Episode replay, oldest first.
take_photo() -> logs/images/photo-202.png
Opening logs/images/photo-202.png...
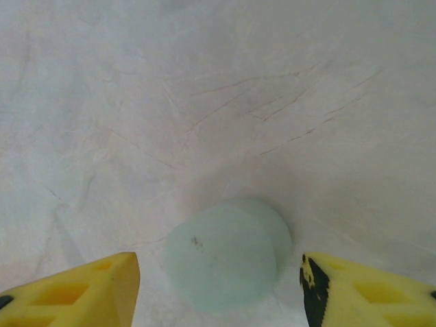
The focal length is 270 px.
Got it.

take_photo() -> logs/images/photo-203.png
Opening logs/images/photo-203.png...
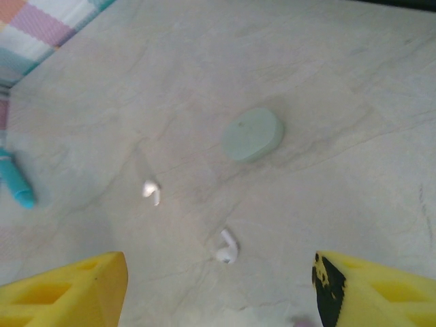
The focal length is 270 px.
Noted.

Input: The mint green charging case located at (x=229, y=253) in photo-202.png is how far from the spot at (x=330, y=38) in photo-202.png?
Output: 0.090 metres
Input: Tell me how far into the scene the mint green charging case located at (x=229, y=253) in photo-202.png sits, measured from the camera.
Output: 0.103 metres
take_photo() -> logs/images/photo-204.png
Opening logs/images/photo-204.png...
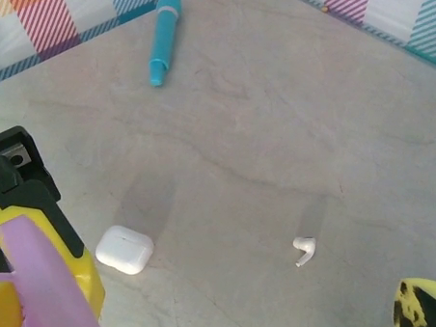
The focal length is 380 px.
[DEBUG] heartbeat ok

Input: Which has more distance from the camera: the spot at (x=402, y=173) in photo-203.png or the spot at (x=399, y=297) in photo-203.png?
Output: the spot at (x=402, y=173) in photo-203.png
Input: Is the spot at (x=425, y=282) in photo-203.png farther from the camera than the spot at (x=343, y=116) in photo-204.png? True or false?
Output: false
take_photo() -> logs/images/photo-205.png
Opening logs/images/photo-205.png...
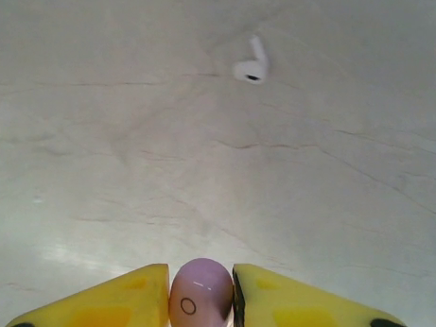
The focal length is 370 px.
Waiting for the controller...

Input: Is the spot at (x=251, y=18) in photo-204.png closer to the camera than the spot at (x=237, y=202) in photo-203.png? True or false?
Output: false
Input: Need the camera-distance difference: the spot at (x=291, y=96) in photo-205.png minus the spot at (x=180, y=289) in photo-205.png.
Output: 0.161 metres
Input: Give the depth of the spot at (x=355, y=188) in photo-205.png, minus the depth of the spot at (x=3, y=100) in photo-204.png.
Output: -0.350 metres
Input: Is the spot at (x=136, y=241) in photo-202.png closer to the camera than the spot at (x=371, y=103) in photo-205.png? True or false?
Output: true
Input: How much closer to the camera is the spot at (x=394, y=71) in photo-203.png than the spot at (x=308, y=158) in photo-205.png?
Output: 0.048 metres
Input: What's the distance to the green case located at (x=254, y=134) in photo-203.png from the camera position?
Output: 0.240 metres
